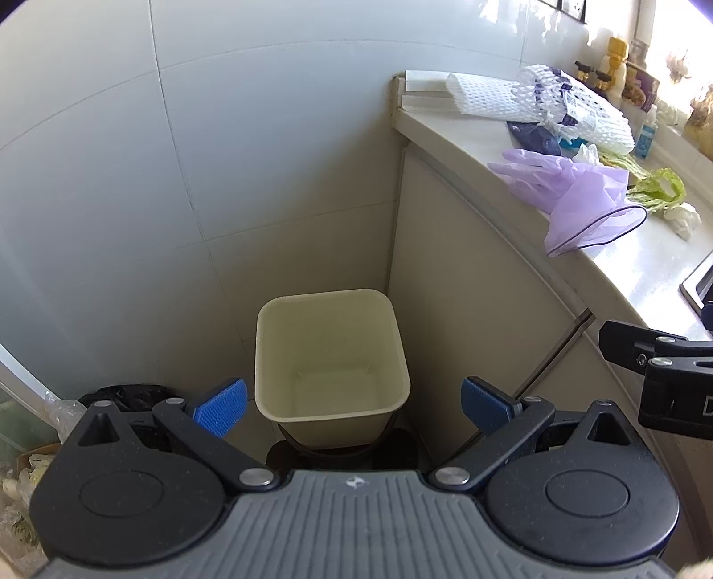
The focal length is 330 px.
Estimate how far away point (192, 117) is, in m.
0.351
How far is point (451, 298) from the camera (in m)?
0.505
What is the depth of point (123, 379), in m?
0.633
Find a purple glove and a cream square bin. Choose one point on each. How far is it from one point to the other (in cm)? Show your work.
Purple glove: at (575, 196), depth ≈ 22.2 cm
Cream square bin: at (332, 356), depth ≈ 65.0 cm
Difference in the image plane ≈ 29.8 cm
Depth difference = 65.0 − 22.2 = 42.8 cm
Distance = √(difference in the image plane² + depth difference²) = √(29.8² + 42.8²) = 52.2 cm
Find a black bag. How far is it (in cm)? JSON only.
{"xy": [129, 397], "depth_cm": 65.9}
